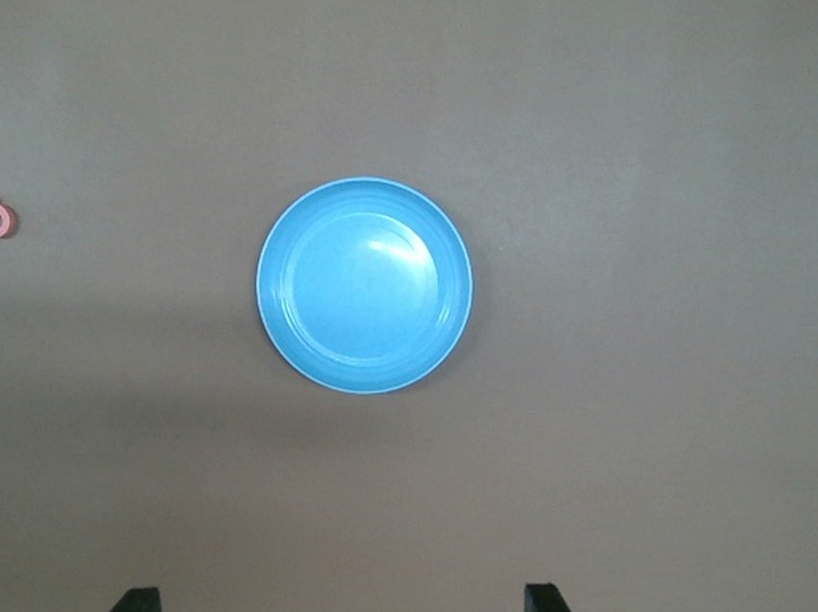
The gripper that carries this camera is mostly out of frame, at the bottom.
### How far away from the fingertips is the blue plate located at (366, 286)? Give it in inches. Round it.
17 inches

